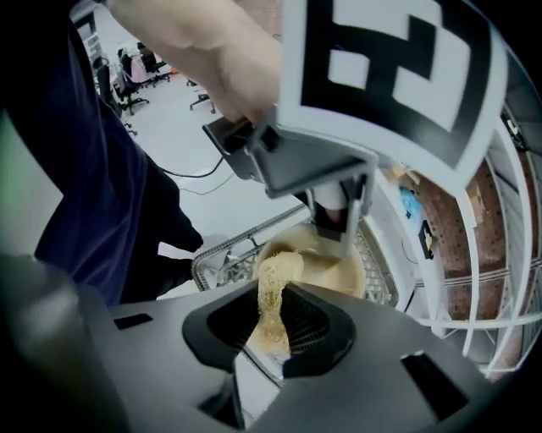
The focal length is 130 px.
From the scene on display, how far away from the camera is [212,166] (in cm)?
109.2

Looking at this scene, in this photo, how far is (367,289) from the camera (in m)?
0.37

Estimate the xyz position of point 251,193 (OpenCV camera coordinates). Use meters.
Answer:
(-0.169, -0.185, 1.062)

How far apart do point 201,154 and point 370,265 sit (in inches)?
59.54

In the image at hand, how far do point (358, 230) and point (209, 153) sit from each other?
4.433 ft

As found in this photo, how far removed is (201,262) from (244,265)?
0.11 m

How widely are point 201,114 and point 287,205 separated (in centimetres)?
158.9

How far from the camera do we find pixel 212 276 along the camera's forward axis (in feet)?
0.98

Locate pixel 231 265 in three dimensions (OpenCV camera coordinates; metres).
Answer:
(-0.106, 0.133, 0.314)

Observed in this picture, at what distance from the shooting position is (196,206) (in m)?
0.95

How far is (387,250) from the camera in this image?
3.208ft

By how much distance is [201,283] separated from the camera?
26.8 cm

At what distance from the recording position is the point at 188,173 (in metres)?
1.03

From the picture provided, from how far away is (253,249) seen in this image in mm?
340

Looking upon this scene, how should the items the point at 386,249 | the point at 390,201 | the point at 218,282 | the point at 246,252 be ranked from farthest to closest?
the point at 386,249 > the point at 390,201 > the point at 246,252 > the point at 218,282

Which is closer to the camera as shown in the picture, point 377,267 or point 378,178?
point 377,267

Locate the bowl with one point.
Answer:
(331, 269)

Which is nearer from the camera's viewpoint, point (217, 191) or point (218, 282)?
point (218, 282)
